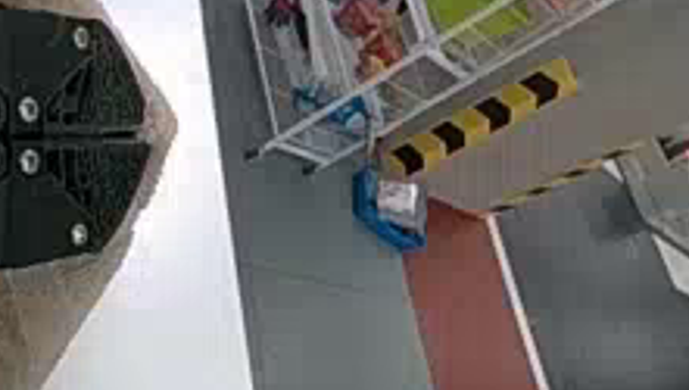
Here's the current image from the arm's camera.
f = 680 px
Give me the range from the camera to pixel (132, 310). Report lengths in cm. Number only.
48.0
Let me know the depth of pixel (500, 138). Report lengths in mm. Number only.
2590
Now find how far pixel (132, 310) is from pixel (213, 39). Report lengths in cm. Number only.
176.7
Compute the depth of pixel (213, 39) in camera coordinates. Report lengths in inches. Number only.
83.9
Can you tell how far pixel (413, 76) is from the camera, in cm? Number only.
203.9
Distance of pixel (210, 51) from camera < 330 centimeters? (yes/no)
yes
